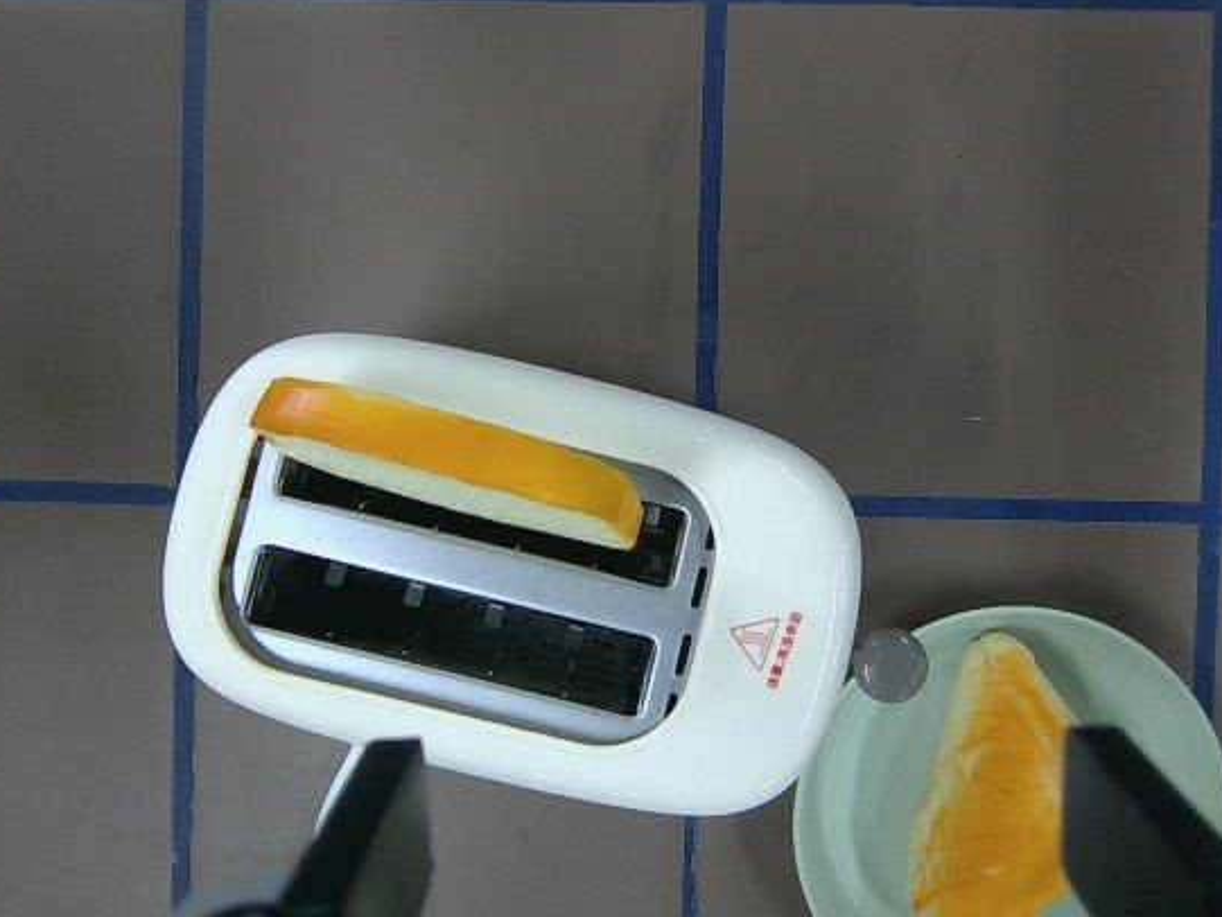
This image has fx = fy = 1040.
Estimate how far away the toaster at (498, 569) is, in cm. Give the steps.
Physical size ≈ 22.2 cm
Endpoints: (177, 501), (851, 644)
Size in pixels = √((851 - 177)² + (644 - 501)²) = 689 px
Depth = focal length · physical size / size in pixels = 1040 · 22.2 / 689 = 33.5 cm
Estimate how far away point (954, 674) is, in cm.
49.1
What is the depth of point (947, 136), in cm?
49.3
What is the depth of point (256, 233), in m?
0.495
